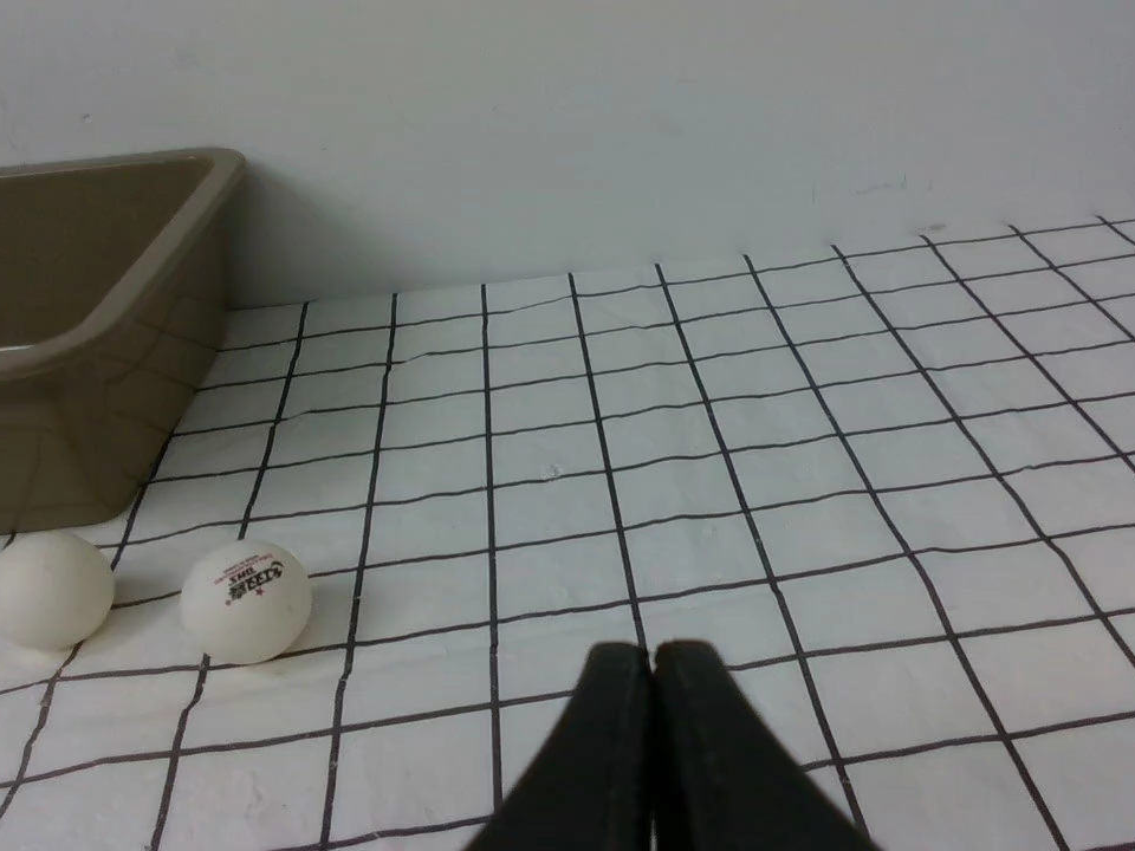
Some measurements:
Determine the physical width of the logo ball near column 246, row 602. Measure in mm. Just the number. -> 41
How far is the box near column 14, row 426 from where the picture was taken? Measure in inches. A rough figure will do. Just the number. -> 16
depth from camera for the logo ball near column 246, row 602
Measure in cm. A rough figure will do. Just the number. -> 35
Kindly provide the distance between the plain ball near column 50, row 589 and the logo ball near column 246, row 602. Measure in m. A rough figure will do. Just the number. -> 0.07
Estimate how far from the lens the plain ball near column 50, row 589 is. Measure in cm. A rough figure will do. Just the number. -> 36
